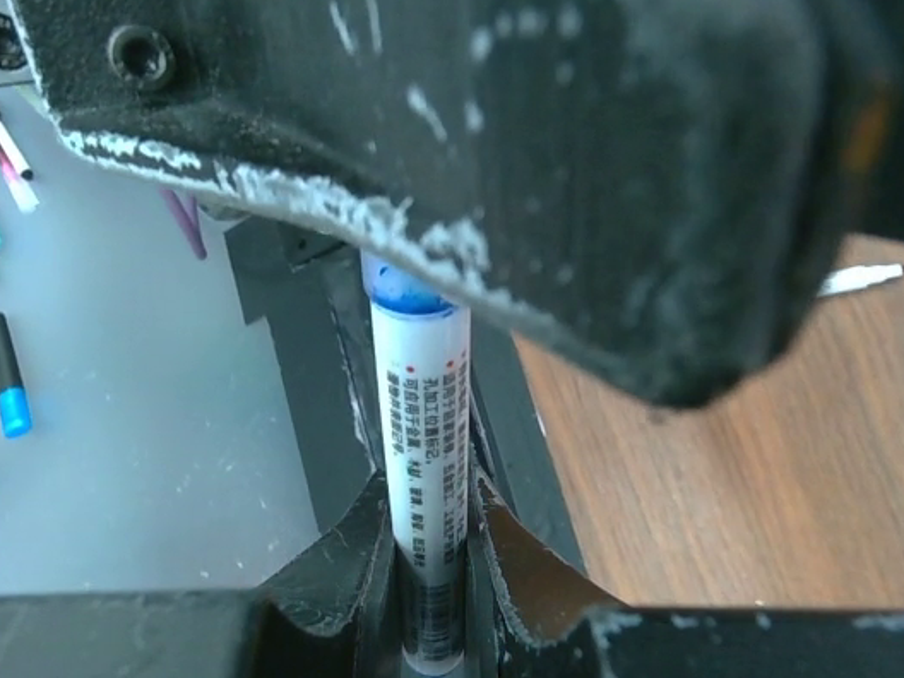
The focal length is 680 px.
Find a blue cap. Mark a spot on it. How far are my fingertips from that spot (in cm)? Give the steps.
Where the fingertips would meet: at (433, 473), depth ≈ 14.9 cm
Blue cap: at (12, 406), depth ≈ 52.1 cm
Forward = object depth - fingertip depth = 52.1 - 14.9 = 37.2 cm
Right of the fingertips ≈ -33.2 cm
Down from the fingertips ≈ -0.7 cm
Total distance = sqrt(forward^2 + right^2 + down^2) = sqrt(37.2^2 + (-33.2)^2 + (-0.7)^2) = 49.9 cm
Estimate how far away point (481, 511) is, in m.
0.110
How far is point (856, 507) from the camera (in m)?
0.270
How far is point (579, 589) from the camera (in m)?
0.081
